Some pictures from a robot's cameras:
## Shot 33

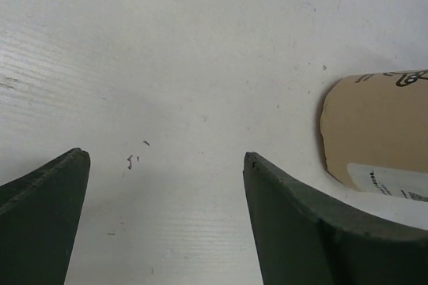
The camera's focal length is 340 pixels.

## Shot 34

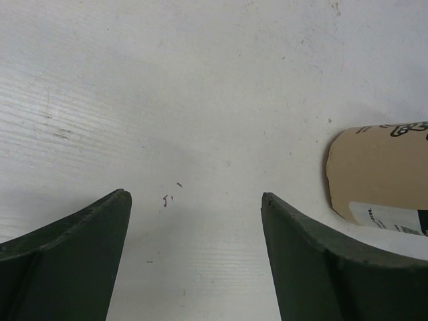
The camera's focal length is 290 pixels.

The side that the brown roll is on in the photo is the right.
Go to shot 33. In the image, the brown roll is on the right.
